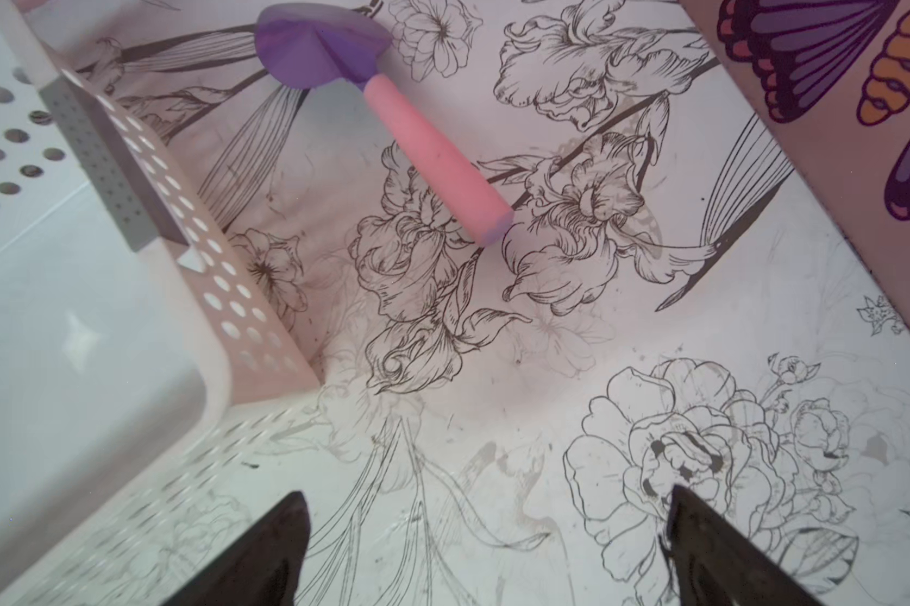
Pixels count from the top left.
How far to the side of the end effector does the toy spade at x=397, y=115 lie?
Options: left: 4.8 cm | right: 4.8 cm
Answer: left: 4.8 cm
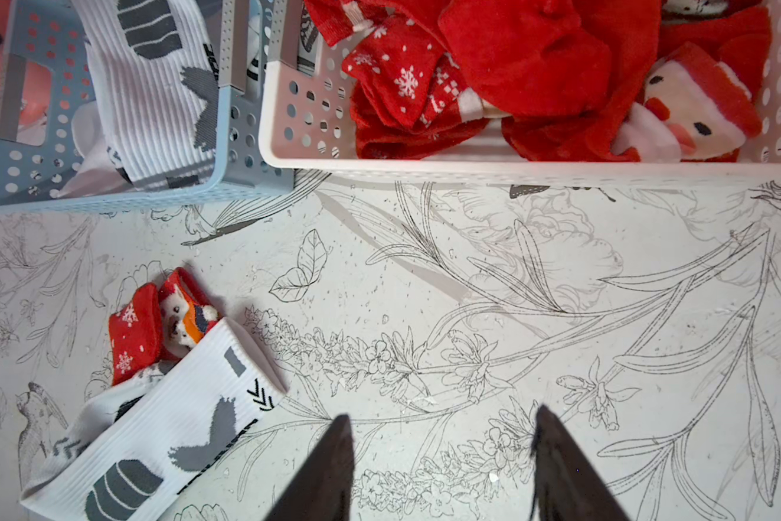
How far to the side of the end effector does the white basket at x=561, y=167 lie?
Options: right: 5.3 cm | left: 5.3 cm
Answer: right: 5.3 cm
